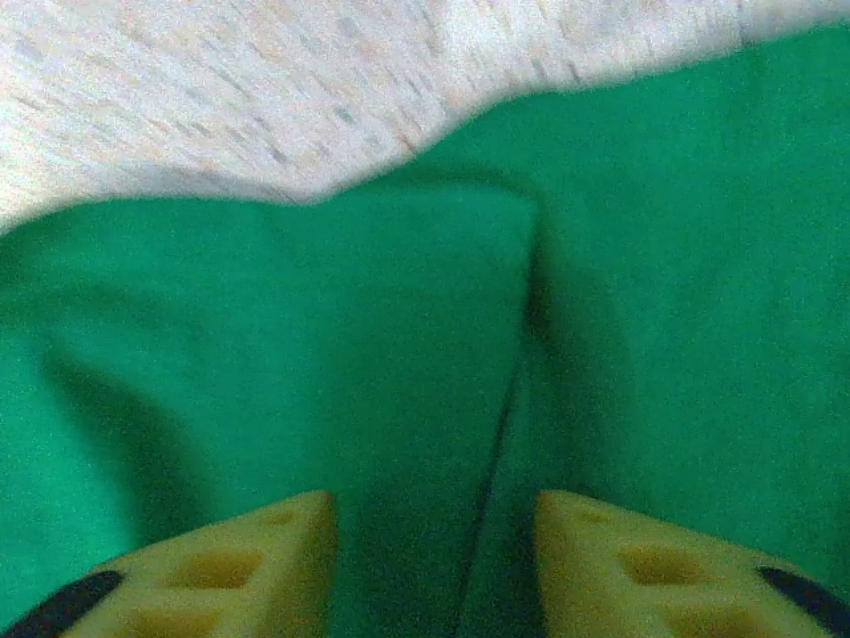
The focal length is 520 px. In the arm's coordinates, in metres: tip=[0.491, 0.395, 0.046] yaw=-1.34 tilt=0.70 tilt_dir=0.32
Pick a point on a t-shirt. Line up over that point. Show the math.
T-shirt: pixel (399, 334)
Spot straight below the gripper: (441, 507)
Gap right in the image ~ -0.009 m
Gap up in the image ~ 0.038 m
Image right, in the arm's axes = (cos(yaw), sin(yaw)) = (cos(-1.34), sin(-1.34)) = (0.229, -0.973)
Image up, in the arm's axes = (-sin(yaw), cos(yaw)) = (0.973, 0.229)
Move = gap right * image right + gap up * image up = -0.009 * (0.229, -0.973) + 0.038 * (0.973, 0.229) = (0.035, 0.017) m
Target = tip + move = (0.491, 0.395) + (0.035, 0.017) = (0.526, 0.412) m
Distance to move = sqrt(0.035**2 + 0.017**2) = 0.039 m
Lined up before the move (within 0.02 m)? 0.039 >= 0.02, so no
